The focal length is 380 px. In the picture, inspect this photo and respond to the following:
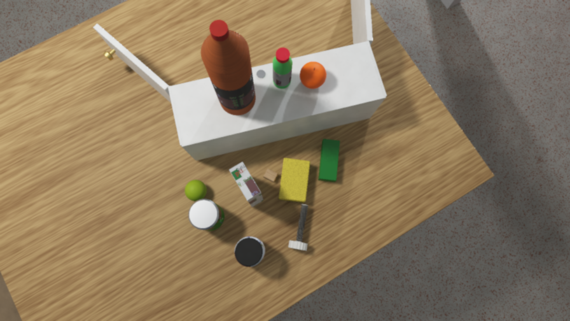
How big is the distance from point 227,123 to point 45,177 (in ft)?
1.79

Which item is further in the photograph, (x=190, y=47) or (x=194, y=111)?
(x=190, y=47)

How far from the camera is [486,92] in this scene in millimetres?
2115

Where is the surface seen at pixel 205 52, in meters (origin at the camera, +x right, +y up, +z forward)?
(-0.140, 0.190, 0.671)

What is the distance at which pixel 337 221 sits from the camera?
3.368 ft

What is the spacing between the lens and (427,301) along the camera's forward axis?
188.0cm

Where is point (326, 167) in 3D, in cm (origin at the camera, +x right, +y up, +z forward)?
(11.2, -1.8, 102.5)

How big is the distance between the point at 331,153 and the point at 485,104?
4.848 ft

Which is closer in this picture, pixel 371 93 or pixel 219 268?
pixel 371 93

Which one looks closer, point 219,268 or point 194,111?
point 194,111

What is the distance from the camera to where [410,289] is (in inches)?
74.39

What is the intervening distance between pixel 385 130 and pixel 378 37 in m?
0.29

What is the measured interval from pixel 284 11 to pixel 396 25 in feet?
4.14

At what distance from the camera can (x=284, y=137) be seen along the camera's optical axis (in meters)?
1.05

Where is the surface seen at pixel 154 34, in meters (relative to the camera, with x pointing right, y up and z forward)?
(-0.385, 0.372, 1.127)

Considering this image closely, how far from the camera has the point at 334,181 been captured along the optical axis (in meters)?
1.04

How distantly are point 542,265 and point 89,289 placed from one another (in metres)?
2.05

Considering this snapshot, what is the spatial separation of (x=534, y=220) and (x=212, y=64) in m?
1.99

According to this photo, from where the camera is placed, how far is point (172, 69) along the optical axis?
3.626 ft

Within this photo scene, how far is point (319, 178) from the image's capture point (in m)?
1.02

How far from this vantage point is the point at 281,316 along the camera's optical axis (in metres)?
1.85

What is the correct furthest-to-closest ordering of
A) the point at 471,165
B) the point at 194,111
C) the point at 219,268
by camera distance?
1. the point at 471,165
2. the point at 219,268
3. the point at 194,111

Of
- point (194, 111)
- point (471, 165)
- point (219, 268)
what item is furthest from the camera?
point (471, 165)
